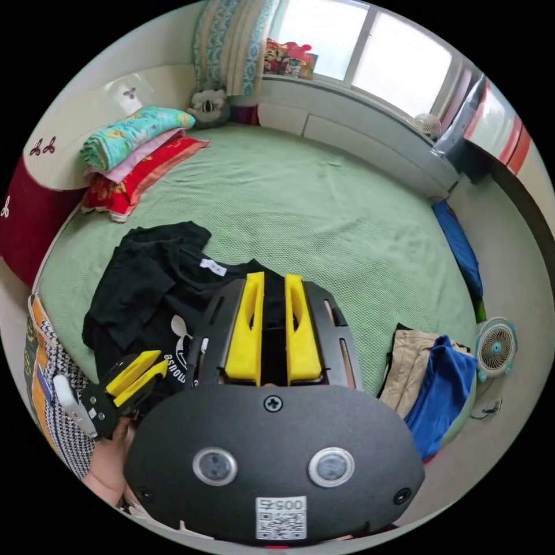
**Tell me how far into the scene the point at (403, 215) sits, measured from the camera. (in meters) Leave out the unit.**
0.701

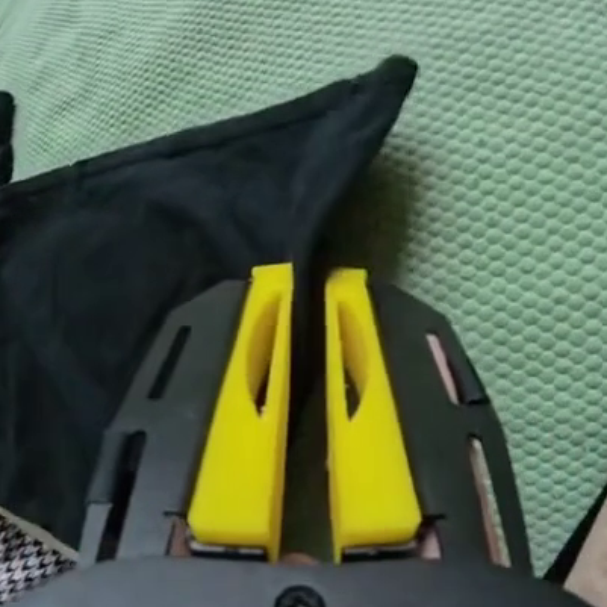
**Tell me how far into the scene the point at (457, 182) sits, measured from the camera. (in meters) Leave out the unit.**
0.194

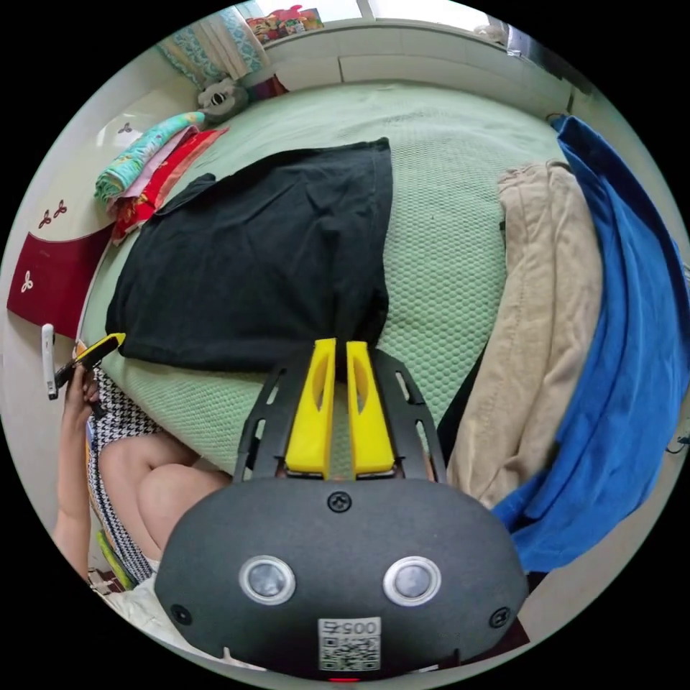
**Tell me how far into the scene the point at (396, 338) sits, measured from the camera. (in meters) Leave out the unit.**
0.191

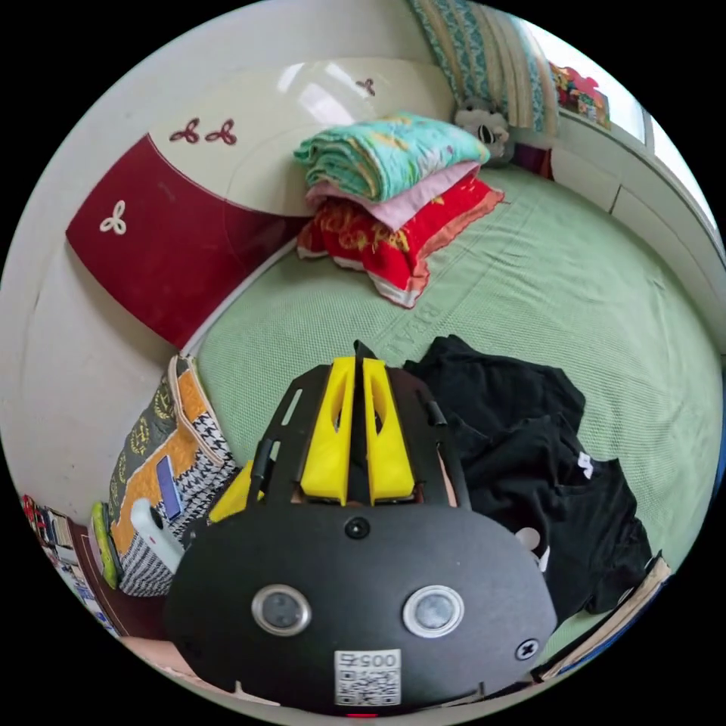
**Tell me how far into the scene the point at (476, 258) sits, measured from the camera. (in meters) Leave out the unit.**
0.470

